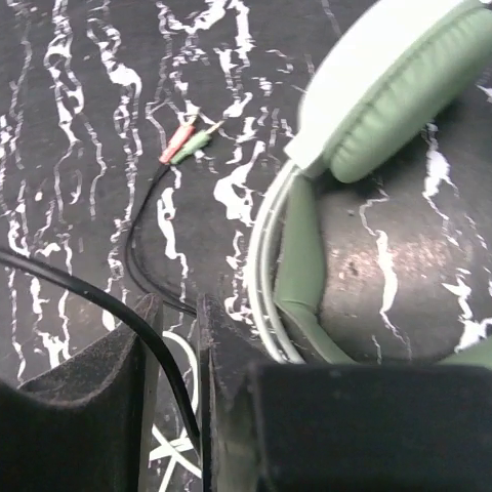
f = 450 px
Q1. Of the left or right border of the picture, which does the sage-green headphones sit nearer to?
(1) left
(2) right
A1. 2

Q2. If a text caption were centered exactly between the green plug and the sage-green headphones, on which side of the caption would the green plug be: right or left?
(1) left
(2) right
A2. 1

